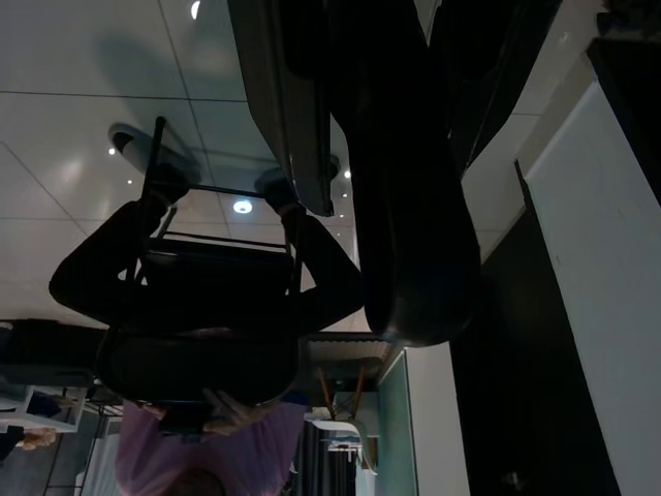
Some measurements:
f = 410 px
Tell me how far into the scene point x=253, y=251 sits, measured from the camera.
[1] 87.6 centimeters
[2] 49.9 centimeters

1

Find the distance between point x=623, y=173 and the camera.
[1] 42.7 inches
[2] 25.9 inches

2

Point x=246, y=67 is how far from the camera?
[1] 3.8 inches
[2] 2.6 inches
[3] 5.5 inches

2

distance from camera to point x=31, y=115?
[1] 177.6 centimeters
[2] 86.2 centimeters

2

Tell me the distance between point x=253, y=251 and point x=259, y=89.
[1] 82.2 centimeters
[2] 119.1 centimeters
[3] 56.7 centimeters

1

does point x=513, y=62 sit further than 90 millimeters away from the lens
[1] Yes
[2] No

2

